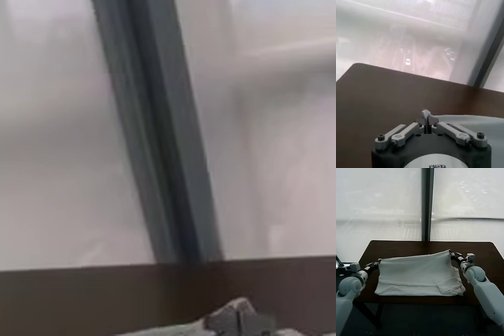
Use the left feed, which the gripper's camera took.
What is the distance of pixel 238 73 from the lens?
61.9 centimetres

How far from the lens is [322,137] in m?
0.611

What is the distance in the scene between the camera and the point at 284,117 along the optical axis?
0.618 m

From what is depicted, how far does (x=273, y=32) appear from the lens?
59.0 cm

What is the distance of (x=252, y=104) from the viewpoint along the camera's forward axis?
0.625 meters

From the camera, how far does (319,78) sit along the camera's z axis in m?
0.590

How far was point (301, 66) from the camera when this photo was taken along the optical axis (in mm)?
592

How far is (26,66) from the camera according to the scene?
705mm
